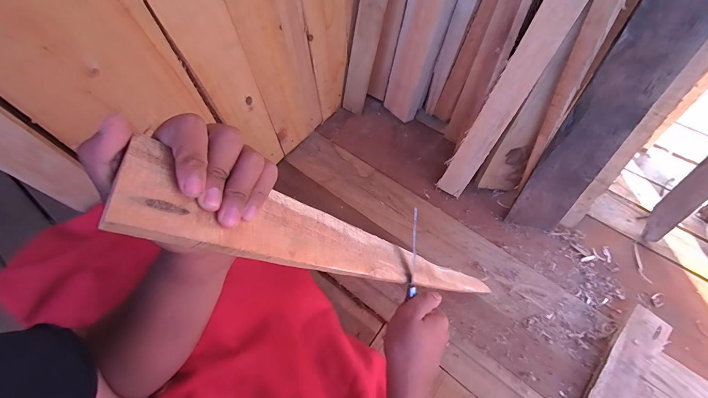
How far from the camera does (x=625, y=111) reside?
1.540 ft

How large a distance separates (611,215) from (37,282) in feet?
3.39

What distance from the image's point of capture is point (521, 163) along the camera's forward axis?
0.65 metres

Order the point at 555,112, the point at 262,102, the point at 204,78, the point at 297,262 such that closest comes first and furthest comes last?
1. the point at 297,262
2. the point at 204,78
3. the point at 555,112
4. the point at 262,102

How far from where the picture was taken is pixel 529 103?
1.854 feet

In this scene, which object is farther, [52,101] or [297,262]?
[52,101]

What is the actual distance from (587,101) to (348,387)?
58.0cm

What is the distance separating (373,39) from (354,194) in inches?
13.84

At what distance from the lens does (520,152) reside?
0.64 m

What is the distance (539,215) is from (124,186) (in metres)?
0.68

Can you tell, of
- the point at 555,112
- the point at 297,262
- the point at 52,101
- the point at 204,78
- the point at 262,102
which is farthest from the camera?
the point at 262,102

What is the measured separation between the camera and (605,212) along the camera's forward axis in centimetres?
68.9

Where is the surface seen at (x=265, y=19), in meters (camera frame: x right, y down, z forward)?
(-0.148, -0.302, 0.508)

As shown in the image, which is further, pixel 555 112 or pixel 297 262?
pixel 555 112

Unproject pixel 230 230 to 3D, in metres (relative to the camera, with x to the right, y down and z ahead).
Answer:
(-0.087, 0.022, 0.212)

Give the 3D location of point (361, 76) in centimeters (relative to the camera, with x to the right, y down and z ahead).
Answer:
(1.9, -30.6, 75.3)

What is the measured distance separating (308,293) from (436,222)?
0.32 m

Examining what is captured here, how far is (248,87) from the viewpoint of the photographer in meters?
0.56

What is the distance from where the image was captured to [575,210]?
0.63 m

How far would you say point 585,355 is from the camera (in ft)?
1.79

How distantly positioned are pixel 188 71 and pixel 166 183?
336mm

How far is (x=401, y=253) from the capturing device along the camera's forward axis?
38.6 centimetres

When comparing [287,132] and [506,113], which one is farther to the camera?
[287,132]
